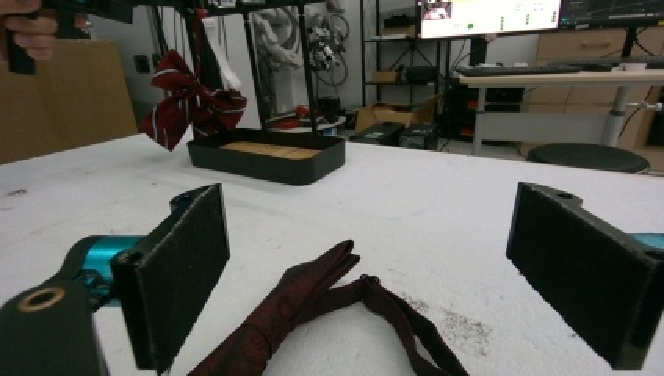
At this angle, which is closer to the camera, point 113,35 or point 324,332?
point 324,332

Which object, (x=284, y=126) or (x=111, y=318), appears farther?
(x=284, y=126)

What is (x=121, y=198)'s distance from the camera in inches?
14.07

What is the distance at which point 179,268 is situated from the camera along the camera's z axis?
0.242 feet

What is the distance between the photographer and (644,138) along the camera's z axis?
6.522 ft

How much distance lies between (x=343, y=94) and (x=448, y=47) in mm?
1098

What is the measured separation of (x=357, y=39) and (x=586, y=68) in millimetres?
2268

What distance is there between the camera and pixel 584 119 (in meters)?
1.608

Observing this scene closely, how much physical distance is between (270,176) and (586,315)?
1.100 feet

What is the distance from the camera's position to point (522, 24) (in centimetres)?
148.5

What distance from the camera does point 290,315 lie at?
160mm

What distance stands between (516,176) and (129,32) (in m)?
2.469

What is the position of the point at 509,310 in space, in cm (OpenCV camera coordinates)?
(9.5, 6.6, 18.2)

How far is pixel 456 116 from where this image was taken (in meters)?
2.787

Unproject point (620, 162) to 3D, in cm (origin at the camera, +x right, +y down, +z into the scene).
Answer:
(86.4, -7.5, 100.9)

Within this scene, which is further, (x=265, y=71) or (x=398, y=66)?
(x=398, y=66)

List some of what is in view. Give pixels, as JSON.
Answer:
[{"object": "plain bow tie", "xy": [313, 309]}]

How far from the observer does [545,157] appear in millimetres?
1092
